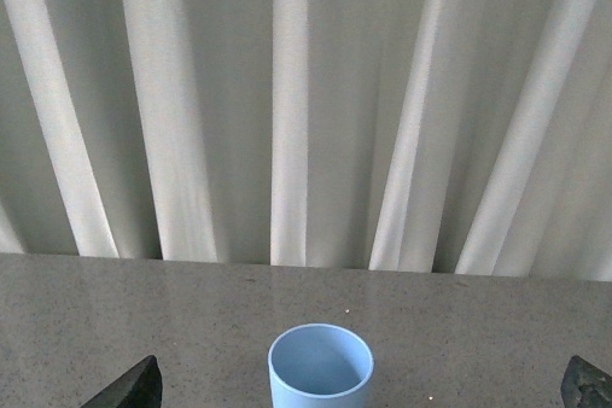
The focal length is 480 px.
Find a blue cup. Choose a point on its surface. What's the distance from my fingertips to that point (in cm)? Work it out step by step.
Where the fingertips would meet: pixel (354, 374), depth ≈ 10.2 cm
Blue cup: pixel (319, 398), depth ≈ 32.8 cm
Ahead = object depth − fingertip depth = 32.8 − 10.2 = 22.6 cm
Right of the fingertips ≈ -0.4 cm
Down from the fingertips ≈ 6.4 cm
Distance = √(ahead² + right² + down²) = √(22.6² + (-0.4)² + 6.4²) = 23.5 cm
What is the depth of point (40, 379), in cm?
47.7
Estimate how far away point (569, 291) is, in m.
0.633
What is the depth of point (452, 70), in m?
0.505
